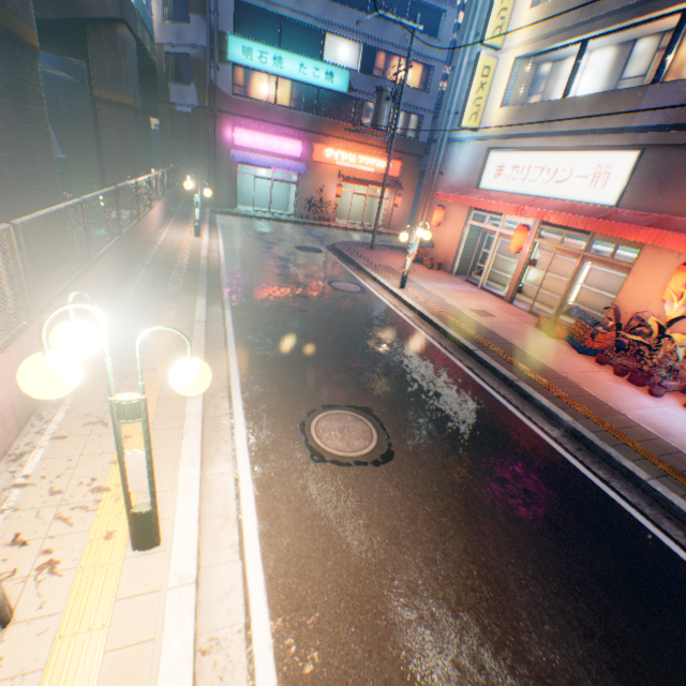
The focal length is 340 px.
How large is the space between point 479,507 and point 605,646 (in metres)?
1.59

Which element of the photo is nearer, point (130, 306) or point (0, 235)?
point (0, 235)

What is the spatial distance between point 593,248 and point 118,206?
14146 millimetres

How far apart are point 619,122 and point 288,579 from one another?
13399mm

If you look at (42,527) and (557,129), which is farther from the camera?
(557,129)

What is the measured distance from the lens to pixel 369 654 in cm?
288

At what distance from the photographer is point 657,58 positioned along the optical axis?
9.63 m

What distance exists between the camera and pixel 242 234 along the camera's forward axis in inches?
714

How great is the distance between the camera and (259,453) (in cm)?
467

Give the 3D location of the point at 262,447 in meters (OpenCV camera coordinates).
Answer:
(-1.13, 1.46, 4.78)

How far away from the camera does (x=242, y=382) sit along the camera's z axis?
6.11m

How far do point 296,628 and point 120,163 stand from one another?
2204 centimetres

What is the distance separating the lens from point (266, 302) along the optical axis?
9773 mm

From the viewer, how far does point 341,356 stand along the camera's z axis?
299 inches

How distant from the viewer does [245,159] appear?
22.9m

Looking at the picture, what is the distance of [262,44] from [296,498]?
26.4 metres

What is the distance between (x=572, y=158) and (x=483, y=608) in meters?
13.0

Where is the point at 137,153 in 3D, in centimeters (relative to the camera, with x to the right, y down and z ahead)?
(-1104, -1018, 1845)

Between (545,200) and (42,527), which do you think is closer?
(42,527)

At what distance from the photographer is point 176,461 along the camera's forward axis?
407 centimetres

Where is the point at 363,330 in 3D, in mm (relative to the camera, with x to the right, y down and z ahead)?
(556, -328, 9125)

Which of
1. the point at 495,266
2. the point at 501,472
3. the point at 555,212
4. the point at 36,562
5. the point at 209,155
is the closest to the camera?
the point at 36,562

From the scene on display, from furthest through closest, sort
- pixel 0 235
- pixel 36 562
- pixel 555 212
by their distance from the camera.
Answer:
pixel 555 212 > pixel 0 235 > pixel 36 562
